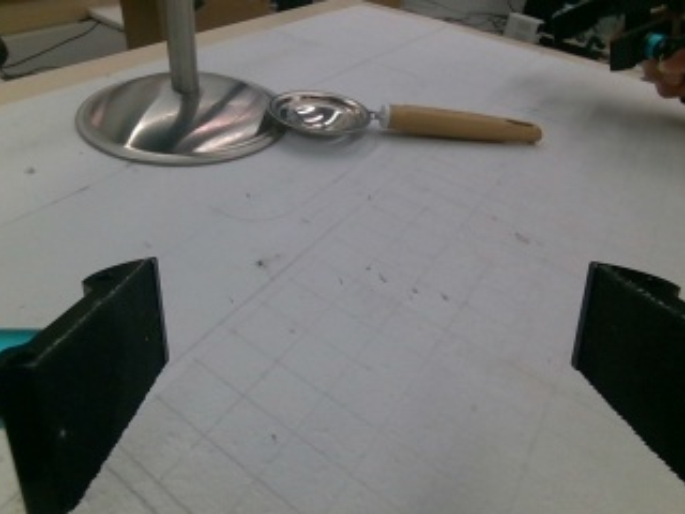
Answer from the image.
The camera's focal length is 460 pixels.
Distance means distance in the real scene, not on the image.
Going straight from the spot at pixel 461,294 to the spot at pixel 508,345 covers 3.4 centimetres.
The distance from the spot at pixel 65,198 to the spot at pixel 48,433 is 22.2 centimetres.
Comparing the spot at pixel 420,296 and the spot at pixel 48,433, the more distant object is the spot at pixel 420,296.
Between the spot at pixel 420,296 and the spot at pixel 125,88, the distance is 26.7 centimetres.
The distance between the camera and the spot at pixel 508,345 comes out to 20.1 centimetres.
